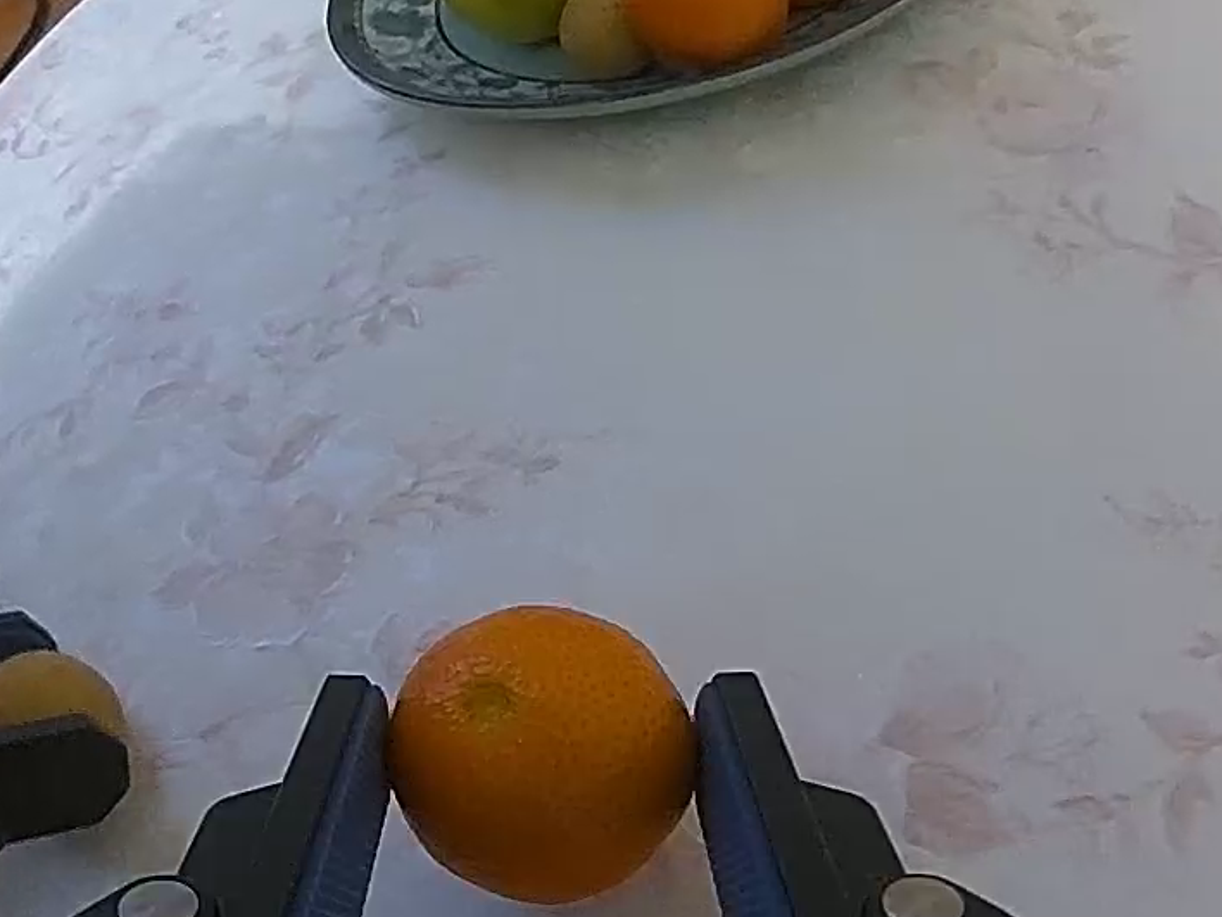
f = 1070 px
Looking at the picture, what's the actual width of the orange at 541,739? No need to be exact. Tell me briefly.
About 3 cm.
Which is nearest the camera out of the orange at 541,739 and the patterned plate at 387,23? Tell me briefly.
the orange
